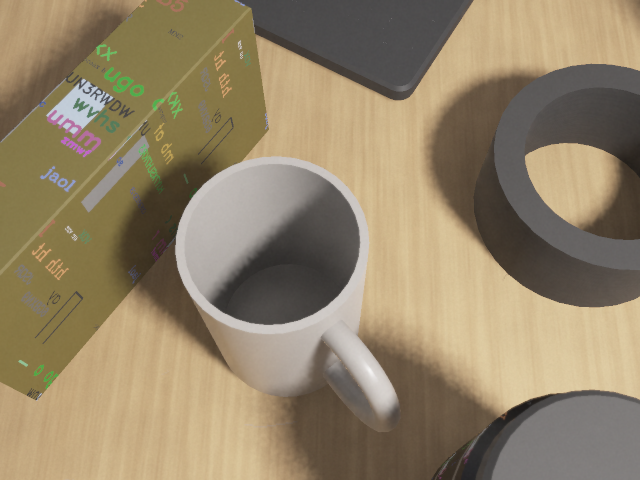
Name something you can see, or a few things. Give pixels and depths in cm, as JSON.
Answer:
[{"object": "mug", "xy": [283, 273], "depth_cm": 33.6}]

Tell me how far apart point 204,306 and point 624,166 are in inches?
9.46

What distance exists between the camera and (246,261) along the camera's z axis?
318 mm

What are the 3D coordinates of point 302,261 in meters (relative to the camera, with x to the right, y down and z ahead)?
(-0.008, 0.010, 0.332)

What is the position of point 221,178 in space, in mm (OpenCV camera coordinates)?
(-34, -22, 248)

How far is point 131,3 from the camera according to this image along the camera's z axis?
1.340ft

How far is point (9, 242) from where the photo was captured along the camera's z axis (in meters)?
0.25

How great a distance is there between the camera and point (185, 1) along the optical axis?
0.29m

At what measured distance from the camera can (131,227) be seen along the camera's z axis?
0.30 meters

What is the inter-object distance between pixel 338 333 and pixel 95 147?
0.11m

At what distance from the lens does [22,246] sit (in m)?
0.25

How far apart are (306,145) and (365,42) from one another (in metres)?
0.07

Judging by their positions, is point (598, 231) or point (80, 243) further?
point (598, 231)

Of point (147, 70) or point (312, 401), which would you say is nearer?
point (147, 70)

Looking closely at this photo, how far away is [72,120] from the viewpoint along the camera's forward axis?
0.877 ft

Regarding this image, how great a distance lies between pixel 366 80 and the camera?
1.230 ft

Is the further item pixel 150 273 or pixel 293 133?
pixel 293 133

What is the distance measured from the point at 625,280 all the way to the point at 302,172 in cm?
14.8
